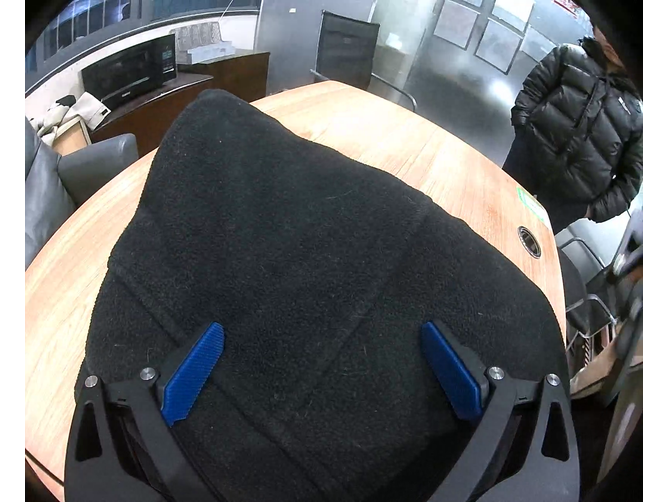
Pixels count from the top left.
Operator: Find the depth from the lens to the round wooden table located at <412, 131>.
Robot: The camera is 16.9 inches from the round wooden table located at <412, 131>.
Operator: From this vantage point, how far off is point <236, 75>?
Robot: Point <236, 75> sits about 41.6 inches away.
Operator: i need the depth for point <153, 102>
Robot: Around 27.2 inches.
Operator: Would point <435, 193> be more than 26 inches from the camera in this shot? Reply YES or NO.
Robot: NO.
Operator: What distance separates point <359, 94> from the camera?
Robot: I'd say 20.0 inches.
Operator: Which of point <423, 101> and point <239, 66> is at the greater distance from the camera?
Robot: Point <423, 101> is deeper.
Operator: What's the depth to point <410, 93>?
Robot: Point <410, 93> sits about 50.6 inches away.
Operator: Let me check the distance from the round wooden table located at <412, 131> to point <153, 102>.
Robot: Close to 41.6 inches.
